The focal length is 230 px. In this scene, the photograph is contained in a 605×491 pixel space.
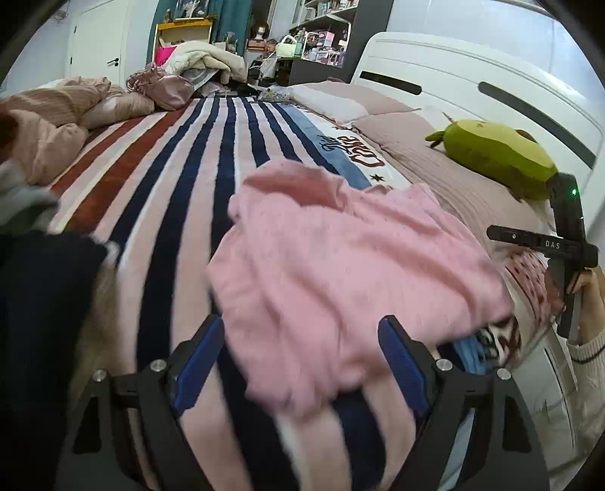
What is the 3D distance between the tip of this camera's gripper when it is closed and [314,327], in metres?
0.041

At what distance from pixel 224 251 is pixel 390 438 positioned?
228 mm

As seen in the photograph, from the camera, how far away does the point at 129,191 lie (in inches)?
11.39

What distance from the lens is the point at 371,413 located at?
0.474 feet

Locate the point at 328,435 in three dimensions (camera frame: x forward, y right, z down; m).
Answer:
(0.130, 0.021, 0.131)

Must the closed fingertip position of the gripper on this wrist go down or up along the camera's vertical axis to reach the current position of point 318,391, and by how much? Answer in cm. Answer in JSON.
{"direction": "down", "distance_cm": 6.3}

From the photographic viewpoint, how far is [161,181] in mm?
323

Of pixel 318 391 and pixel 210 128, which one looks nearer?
pixel 318 391

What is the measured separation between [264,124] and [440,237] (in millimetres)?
623

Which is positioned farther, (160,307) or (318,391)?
(160,307)

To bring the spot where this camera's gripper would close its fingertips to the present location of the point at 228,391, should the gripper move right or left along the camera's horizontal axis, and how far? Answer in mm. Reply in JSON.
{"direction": "left", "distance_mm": 52}

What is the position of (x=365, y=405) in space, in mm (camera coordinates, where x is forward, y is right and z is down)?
(149, 51, 118)

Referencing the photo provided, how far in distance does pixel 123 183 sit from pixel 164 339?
0.314 metres

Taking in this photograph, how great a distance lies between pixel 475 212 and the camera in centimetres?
33.7

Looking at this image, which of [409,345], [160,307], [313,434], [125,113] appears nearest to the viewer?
[409,345]

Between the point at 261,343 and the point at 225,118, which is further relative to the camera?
the point at 225,118

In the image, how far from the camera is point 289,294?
18.3 cm

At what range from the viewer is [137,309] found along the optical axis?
0.551 ft

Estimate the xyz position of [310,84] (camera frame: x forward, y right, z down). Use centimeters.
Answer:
(106.7, 5.8, -98.7)

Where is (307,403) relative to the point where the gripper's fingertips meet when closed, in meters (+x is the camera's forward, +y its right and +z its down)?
(0.010, 0.006, 0.071)

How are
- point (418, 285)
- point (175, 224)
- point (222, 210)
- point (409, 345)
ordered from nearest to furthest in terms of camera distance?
1. point (409, 345)
2. point (418, 285)
3. point (175, 224)
4. point (222, 210)

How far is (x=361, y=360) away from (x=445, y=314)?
101 millimetres

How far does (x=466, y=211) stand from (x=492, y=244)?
84 mm

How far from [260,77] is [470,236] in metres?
1.857

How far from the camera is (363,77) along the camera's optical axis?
1083mm

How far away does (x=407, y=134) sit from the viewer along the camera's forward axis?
559mm

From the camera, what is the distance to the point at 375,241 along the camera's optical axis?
9.11 inches
